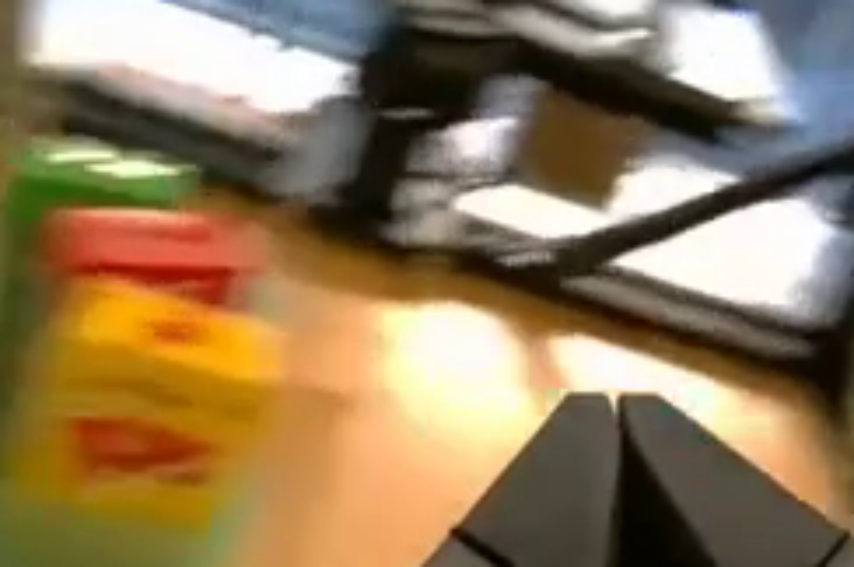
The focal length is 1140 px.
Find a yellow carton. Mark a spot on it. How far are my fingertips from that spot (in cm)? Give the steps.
Where the fingertips would meet: pixel (606, 444), depth ~ 11.0 cm
Yellow carton: pixel (152, 386), depth ~ 40.0 cm
Ahead = object depth - fingertip depth = 40.0 - 11.0 = 29.0 cm
Right of the fingertips ~ -13.3 cm
Down from the fingertips ~ 3.1 cm
Straight-line distance = sqrt(ahead**2 + right**2 + down**2) = sqrt(29.0**2 + (-13.3)**2 + 3.1**2) = 32.1 cm
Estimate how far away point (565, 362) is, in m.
0.746
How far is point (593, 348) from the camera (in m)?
0.775
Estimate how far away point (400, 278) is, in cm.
76.6
